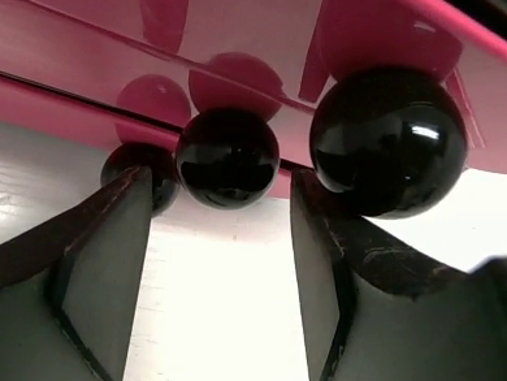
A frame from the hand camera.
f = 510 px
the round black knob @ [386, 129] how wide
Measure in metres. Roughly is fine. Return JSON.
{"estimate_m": 0.03}
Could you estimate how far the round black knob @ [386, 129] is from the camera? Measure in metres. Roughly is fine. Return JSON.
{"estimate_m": 0.09}
